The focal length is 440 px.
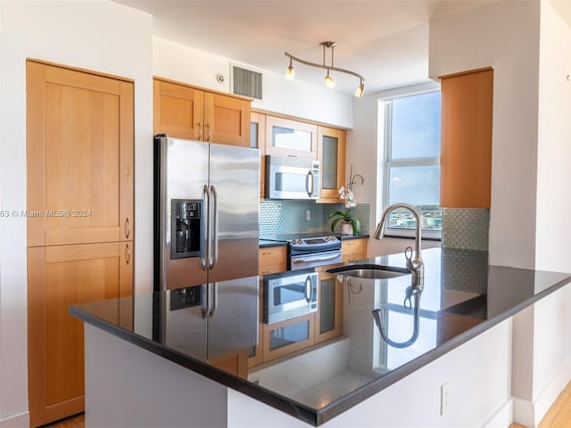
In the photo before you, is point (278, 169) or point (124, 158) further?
point (278, 169)

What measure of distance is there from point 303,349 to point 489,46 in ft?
8.07

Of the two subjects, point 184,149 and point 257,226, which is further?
point 257,226

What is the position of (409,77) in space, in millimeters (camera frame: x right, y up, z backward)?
(1251, 1373, -4390)

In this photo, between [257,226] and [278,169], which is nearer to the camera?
[257,226]

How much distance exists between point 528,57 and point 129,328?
2610 mm

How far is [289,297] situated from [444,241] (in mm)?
1863

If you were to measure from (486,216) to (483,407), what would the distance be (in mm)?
1243

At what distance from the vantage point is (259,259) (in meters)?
3.82

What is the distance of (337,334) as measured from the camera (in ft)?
4.12

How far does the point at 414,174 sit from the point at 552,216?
2146 mm

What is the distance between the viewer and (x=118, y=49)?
2.73 metres

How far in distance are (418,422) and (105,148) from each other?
227 centimetres

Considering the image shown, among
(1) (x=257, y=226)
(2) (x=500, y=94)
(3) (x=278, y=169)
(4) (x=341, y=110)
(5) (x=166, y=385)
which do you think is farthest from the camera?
(4) (x=341, y=110)

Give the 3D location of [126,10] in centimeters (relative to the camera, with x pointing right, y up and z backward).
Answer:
(-102, 130, -277)

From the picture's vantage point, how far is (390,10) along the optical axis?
282 centimetres

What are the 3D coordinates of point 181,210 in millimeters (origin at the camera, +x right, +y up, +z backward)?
(-708, 24, -2959)

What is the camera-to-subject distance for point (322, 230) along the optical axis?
214 inches

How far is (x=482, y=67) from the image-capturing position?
276 centimetres

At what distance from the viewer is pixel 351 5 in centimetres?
276

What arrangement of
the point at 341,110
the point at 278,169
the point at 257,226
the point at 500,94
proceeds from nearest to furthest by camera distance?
the point at 500,94 < the point at 257,226 < the point at 278,169 < the point at 341,110

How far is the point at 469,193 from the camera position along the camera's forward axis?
2.84 m

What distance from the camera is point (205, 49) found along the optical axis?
141 inches
